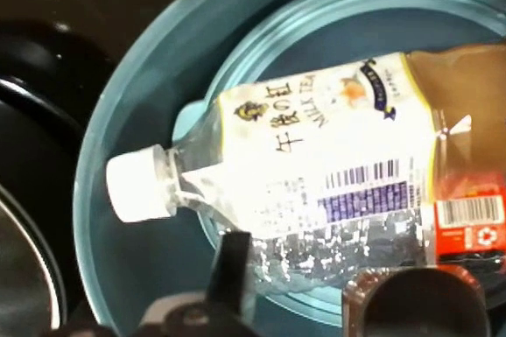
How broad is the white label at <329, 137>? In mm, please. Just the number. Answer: 89
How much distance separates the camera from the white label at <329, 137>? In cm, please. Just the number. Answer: 26.1
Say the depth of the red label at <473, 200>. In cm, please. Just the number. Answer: 30.7
